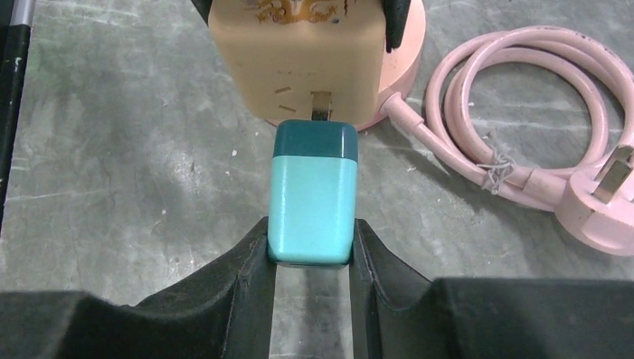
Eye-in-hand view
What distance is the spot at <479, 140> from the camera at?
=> 18.0 centimeters
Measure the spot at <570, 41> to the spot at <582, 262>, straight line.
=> 11.3 centimeters
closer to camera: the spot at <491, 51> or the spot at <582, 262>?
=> The spot at <582, 262>
